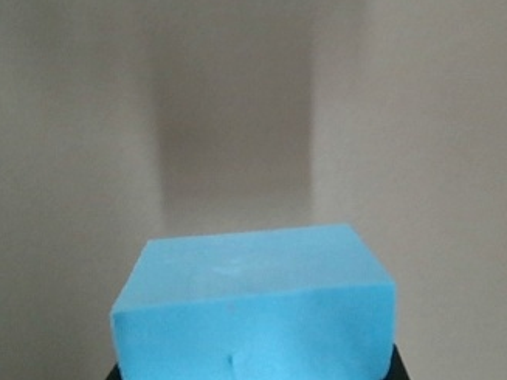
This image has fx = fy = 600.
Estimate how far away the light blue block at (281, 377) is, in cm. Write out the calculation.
Real size ~ 5.6 cm
Edges: (124, 377), (380, 377)
Apparent size = 380 - 124 = 256 px
Depth = focal length * real size / apparent size = 600 * 5.6 / 256 = 13.1 cm
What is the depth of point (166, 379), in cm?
12.8
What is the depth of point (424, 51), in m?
0.25
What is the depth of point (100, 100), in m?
0.24
